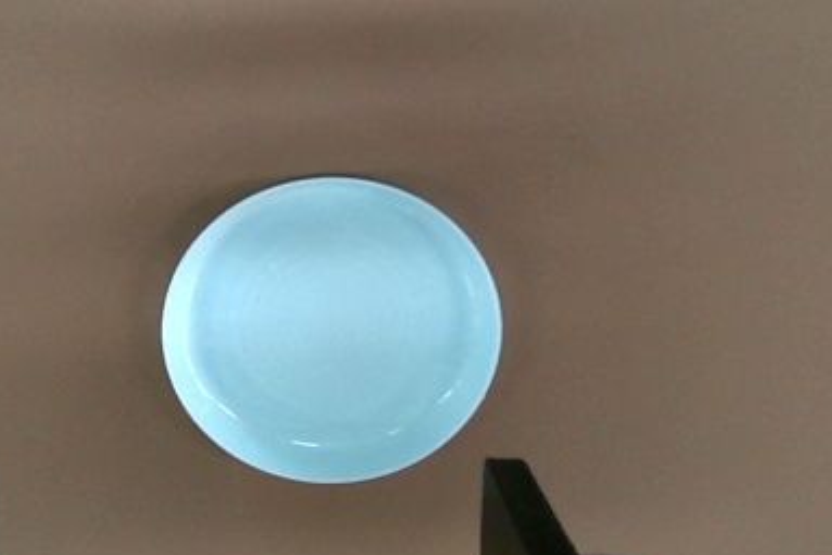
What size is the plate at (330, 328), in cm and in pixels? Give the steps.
Real size ≈ 18.7 cm
Edges: (163, 330), (501, 330)
Size in the image = 501 - 163 = 338 px
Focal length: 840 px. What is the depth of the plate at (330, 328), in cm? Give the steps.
Distance = focal length · real size / size in the image = 840 · 18.7 / 338 = 46.5 cm
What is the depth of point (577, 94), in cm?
43.2
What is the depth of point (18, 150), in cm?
44.6
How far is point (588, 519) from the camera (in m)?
0.51
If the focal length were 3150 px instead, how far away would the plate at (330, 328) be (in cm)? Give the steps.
Distance = focal length · real size / size in the image = 3150 · 18.7 / 338 = 174.3 cm
